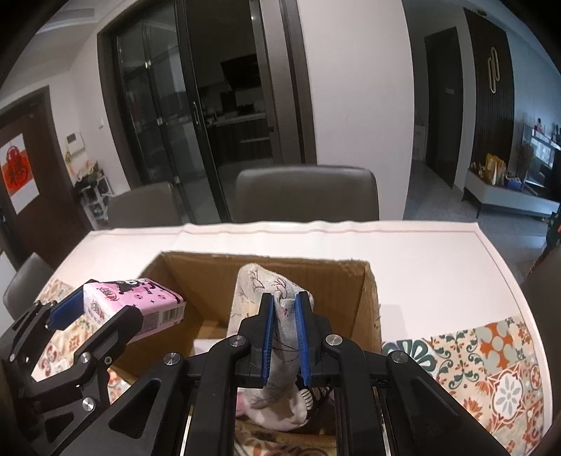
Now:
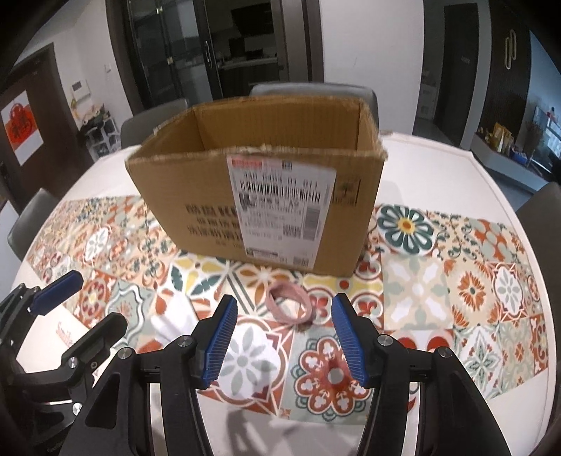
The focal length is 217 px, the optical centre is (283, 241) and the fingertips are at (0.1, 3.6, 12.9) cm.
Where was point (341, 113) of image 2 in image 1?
[340, 278]
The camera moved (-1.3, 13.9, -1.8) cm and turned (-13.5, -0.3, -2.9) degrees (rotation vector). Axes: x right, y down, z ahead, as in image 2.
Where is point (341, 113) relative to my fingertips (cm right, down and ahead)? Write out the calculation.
In image 1: (340, 278)
Lens distortion: too large to triangulate
Depth by eye ~ 21.2 cm
Right of the camera ~ 6.6 cm
Down from the camera ~ -14.7 cm
From the fingertips = (right, down, depth) - fingertips = (6.6, -14.7, 21.2) - (0.1, 3.6, 12.9) = (6.5, -18.3, 8.3) cm
Between the fingers? no
